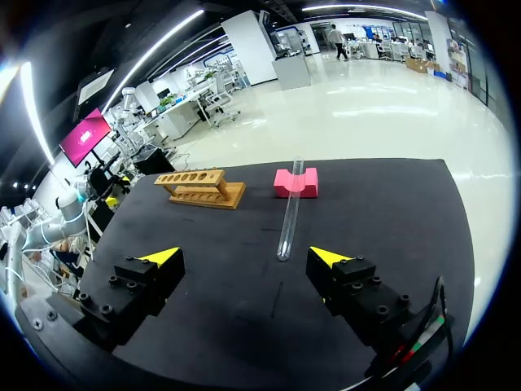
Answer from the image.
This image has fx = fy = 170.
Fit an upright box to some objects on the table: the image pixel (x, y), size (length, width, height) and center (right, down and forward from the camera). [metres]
pink test tube holder: [283, 182]; [0.078, 0.043, 0.037]; [0.071, -0.022, 0.326] m

